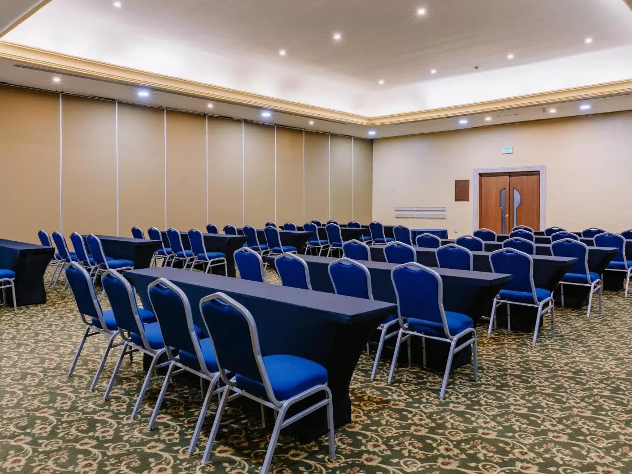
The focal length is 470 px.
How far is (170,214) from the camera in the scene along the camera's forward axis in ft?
41.1

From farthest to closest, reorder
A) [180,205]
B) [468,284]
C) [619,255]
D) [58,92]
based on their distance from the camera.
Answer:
[180,205]
[58,92]
[619,255]
[468,284]

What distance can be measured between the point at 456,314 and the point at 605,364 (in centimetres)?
152

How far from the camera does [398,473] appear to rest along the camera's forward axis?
2.50m

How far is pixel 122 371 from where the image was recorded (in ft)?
13.4

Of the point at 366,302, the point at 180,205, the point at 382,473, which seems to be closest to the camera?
the point at 382,473

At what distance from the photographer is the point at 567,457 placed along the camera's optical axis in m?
2.65

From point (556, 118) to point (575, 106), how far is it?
175 cm

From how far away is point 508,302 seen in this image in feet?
16.6

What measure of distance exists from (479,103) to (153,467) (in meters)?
12.6

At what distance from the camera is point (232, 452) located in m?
2.73

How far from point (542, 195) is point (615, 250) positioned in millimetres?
8707

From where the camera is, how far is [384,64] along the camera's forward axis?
11.7 metres

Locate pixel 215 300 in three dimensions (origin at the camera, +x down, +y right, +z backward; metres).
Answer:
(0.33, -0.52, -2.45)

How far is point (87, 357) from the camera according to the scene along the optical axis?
4420mm

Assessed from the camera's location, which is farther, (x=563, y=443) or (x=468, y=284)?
(x=468, y=284)

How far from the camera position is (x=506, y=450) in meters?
2.73

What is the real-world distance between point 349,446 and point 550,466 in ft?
3.58

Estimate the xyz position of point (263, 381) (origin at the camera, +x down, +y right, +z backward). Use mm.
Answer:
(706, -256, -2320)

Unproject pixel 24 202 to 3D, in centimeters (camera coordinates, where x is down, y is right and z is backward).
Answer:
(-74, -625, -1015)

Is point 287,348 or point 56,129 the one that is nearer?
point 287,348

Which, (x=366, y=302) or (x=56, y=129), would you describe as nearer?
(x=366, y=302)

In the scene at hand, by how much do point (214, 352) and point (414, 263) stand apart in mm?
1762
